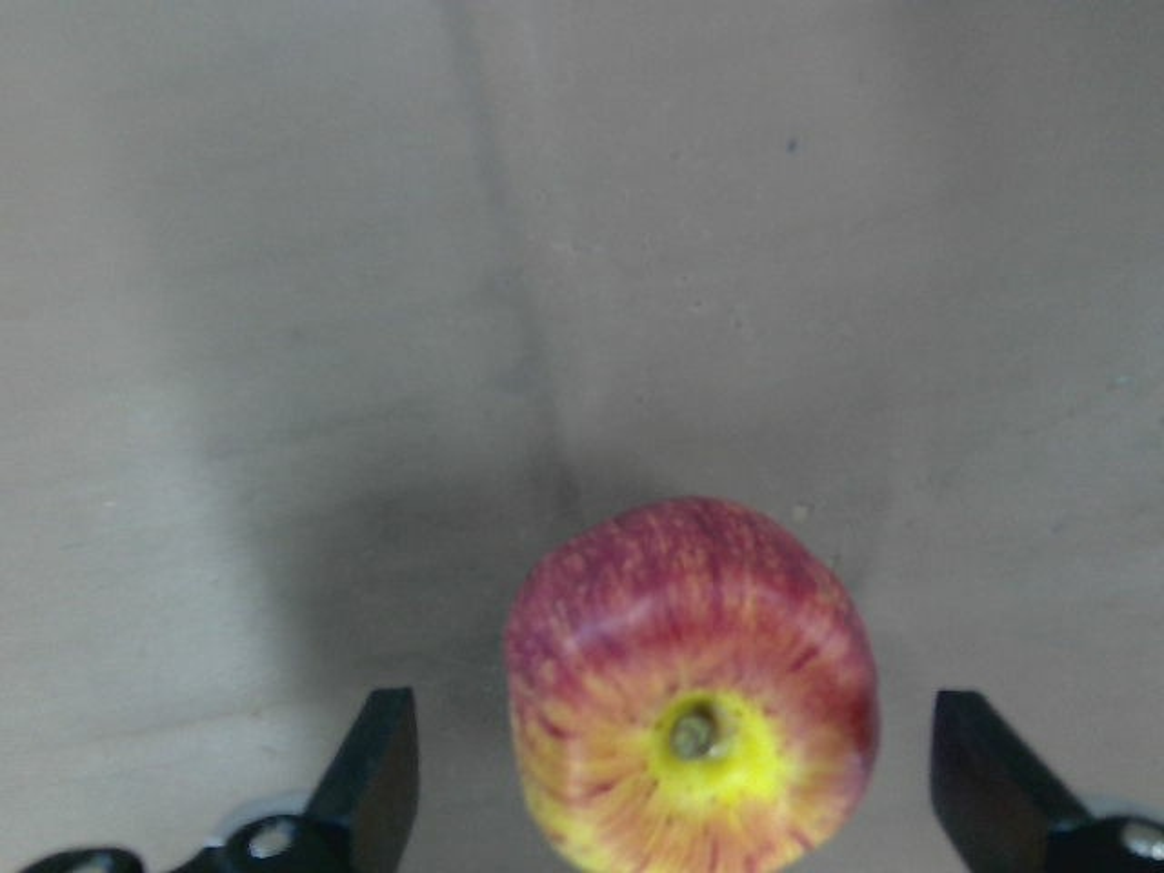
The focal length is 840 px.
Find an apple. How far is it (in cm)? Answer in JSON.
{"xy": [688, 659], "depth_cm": 14.8}
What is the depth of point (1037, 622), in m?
0.206
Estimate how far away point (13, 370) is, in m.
0.203
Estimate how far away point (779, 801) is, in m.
0.149
